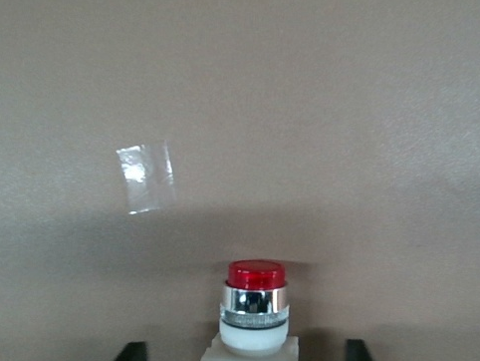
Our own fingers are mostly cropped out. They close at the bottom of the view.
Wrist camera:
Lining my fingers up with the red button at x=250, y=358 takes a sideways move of 0.2 centimetres right.
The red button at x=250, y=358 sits 14.8 centimetres from the camera.
